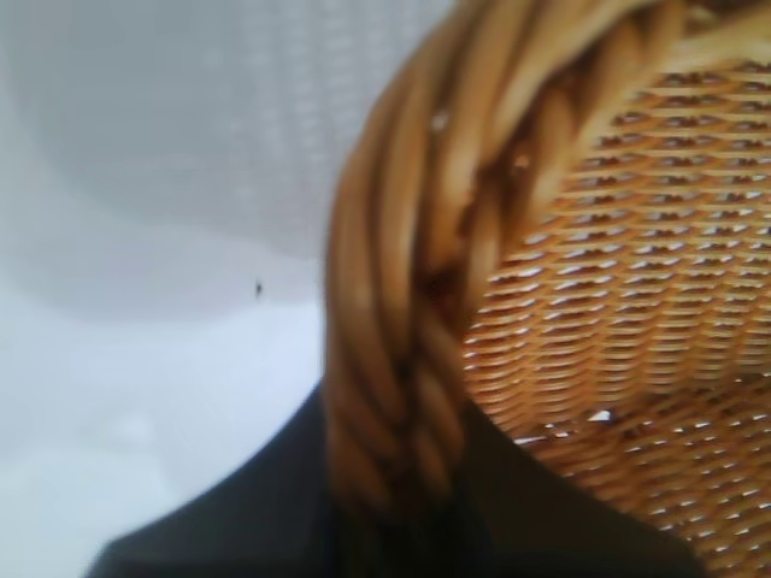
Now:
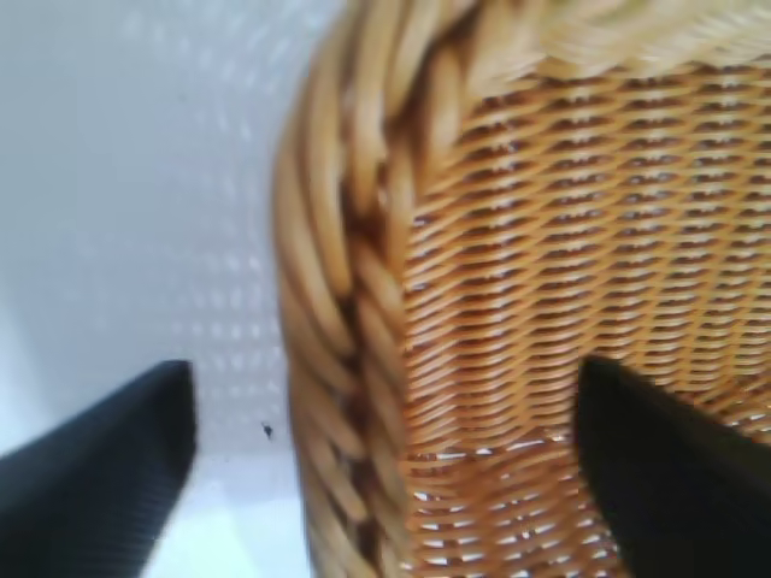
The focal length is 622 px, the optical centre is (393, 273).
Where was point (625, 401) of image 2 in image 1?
on the gripper
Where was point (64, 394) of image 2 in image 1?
[100, 237]
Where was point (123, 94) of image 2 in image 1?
out of view
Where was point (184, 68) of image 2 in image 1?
out of view
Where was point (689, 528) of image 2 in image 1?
on the gripper
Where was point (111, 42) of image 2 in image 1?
out of view
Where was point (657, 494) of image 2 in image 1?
on the gripper
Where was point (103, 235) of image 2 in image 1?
[168, 80]
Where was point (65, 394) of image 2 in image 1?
[101, 237]
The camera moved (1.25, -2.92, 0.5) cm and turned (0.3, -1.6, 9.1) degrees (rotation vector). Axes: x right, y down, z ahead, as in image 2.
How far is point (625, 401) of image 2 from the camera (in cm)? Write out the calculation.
Same point in image 1: it moves with the camera, so can't triangulate
Estimated depth ≈ 10.3 cm
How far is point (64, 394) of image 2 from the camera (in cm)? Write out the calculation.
Same point in image 1: (100, 237)
Lens distortion: small
Without the rotation = (100, 237) rotated by (-0.3, 1.6, -9.1) degrees = (119, 286)
Parallax in y = 286 − 394 = -108 px
Pixels from centre = 286 − 273 = 13 px
Depth = (focal length × move down − pixels from centre × move ahead) / parallax = (622 × (-2.92) − 13 × 0.5) / (-108) = (-1816.24 − 6.5) / (-108) = -1822.74 / (-108) = 16.9 cm
